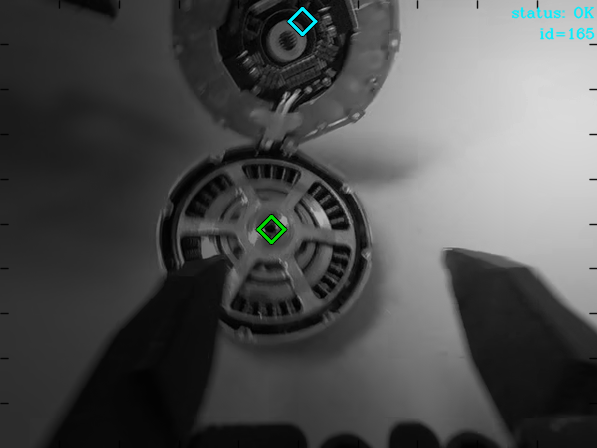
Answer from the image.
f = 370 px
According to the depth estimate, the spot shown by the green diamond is 15 cm from the camera.
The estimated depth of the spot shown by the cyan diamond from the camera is 14 cm.
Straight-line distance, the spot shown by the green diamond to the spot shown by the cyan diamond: 8 cm.
